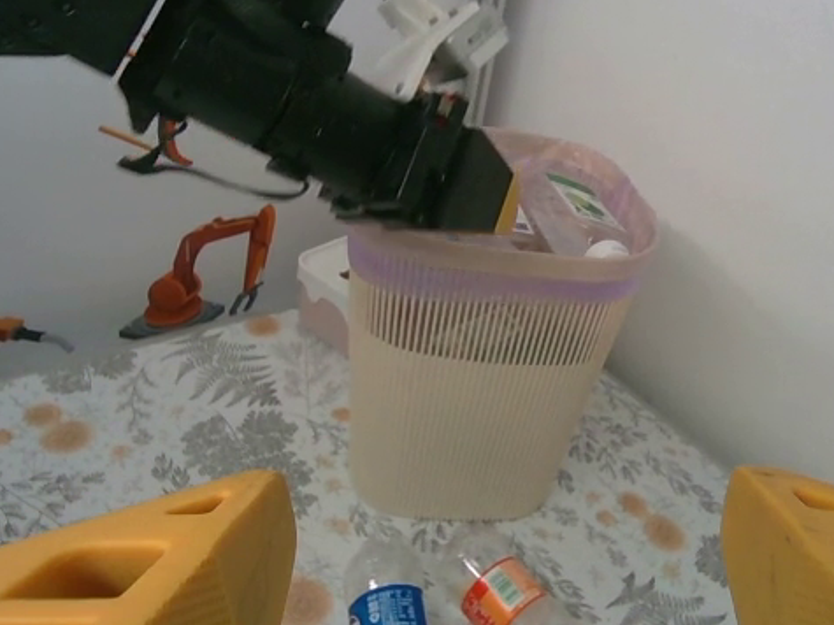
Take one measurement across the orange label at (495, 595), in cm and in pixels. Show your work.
Real size ≈ 3.7 cm
Endpoints: (479, 580), (516, 615)
Apparent size = √((516 − 479)² + (615 − 580)²) = 51 px
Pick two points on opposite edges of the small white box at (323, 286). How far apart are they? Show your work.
Real size ≈ 11.3 cm
Endpoints: (323, 244), (323, 339)
Apparent size = 339 − 244 = 95 px
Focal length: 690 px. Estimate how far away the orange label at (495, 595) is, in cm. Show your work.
Distance from the camera = focal length × real size / apparent size = 690 × 3.7 / 51 = 50.1 cm
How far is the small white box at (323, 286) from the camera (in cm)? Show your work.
Distance from the camera = focal length × real size / apparent size = 690 × 11.3 / 95 = 82.1 cm
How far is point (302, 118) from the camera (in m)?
0.319
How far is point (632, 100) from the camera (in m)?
0.830
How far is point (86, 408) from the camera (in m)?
0.670
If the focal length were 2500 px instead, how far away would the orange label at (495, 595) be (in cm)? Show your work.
Distance from the camera = focal length × real size / apparent size = 2500 × 3.7 / 51 = 181.4 cm
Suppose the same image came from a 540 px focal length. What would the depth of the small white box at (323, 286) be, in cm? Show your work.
Distance from the camera = focal length × real size / apparent size = 540 × 11.3 / 95 = 64.2 cm
